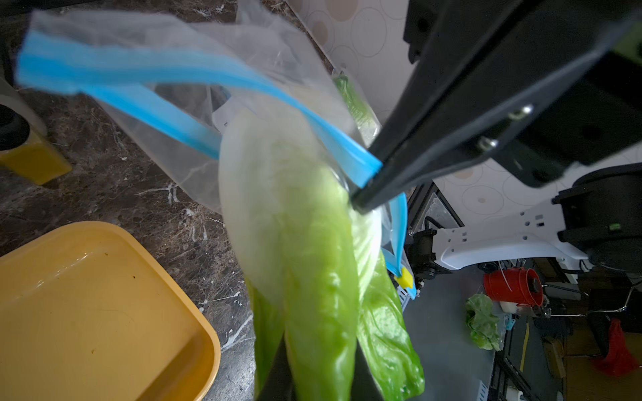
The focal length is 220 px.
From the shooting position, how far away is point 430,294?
600 millimetres

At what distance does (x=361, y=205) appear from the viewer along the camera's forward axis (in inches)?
3.38

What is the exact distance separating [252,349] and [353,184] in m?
0.396

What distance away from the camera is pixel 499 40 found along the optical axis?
6.7cm

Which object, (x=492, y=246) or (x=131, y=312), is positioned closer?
(x=131, y=312)

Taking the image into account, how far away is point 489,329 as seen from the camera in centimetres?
63.8

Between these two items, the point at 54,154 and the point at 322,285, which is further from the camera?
the point at 54,154

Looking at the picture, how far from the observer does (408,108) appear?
0.078 metres

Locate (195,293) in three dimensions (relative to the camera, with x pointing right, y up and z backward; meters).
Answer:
(-0.194, -0.138, -0.356)

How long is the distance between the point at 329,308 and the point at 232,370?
0.397m

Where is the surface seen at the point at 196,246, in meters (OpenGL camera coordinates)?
(-0.201, -0.072, -0.372)

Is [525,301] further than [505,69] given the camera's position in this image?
Yes

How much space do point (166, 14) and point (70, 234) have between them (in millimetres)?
426

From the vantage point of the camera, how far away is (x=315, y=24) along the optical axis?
675 mm

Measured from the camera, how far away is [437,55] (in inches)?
2.89

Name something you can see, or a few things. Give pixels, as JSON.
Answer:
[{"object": "small yellow slider", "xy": [405, 278]}]

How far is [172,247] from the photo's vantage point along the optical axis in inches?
14.01
